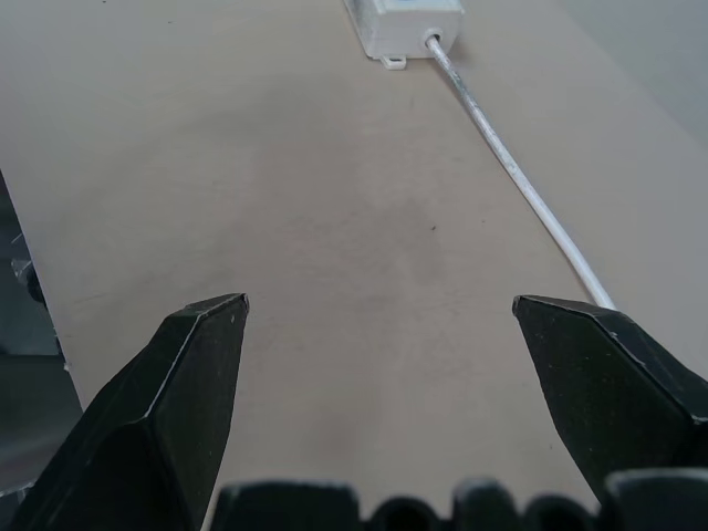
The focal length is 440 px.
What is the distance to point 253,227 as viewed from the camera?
0.718 feet

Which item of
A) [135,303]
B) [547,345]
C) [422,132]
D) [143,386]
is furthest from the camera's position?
[422,132]

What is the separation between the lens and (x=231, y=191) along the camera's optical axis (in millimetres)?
225

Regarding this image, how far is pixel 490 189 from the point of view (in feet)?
0.879

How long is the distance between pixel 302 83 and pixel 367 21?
0.056 metres

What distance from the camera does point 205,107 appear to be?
244 mm

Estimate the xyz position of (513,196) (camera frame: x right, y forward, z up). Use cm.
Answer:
(10.3, 27.0, 4.3)

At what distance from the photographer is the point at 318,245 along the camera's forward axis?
0.733 ft

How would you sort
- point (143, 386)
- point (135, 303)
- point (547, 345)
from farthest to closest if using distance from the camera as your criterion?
1. point (135, 303)
2. point (547, 345)
3. point (143, 386)

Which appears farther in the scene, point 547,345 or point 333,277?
point 333,277

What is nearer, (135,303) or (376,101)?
(135,303)

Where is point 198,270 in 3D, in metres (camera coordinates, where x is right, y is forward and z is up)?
(-0.069, 0.202, -0.003)

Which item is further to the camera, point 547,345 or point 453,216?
point 453,216

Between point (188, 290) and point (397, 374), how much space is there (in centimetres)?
10.2

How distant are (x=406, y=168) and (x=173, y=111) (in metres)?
0.136

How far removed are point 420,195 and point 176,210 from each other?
0.133 meters

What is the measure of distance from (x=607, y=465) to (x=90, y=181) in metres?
0.230

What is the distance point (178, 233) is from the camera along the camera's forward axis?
0.208 meters

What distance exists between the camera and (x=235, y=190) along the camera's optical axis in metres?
0.225

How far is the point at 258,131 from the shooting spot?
0.246m

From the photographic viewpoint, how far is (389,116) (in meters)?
0.276

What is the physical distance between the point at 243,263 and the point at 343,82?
0.475ft

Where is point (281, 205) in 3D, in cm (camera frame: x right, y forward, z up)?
(-3.5, 22.8, 3.1)
